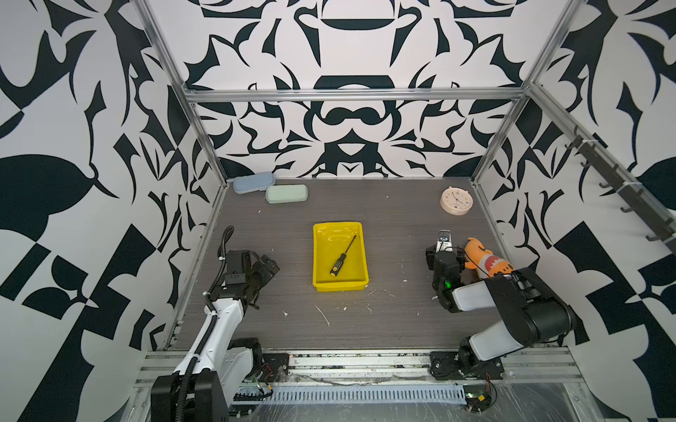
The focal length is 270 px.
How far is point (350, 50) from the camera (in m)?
0.856
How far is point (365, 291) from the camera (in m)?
0.896
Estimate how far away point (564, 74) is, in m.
0.801
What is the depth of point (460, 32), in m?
0.817
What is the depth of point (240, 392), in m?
0.739
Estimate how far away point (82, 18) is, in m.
0.594
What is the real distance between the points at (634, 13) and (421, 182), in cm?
78.1
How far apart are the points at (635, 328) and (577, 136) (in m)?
0.475
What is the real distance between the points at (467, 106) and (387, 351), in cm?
90.4
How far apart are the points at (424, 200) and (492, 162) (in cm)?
34.6
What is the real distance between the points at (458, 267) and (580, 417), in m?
0.484
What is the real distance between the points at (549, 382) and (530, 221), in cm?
48.6
